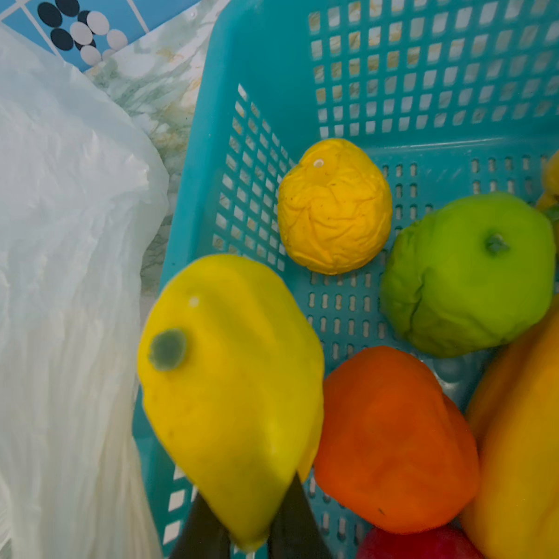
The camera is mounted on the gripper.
(1) The yellow fruit @ x=336, y=206 — how wide is it in reality?
Solution: Approximately 6.4 cm.
(2) Given the teal basket @ x=460, y=88 and the yellow fruit @ x=336, y=206, return the one closer to the camera.
Solution: That's the yellow fruit.
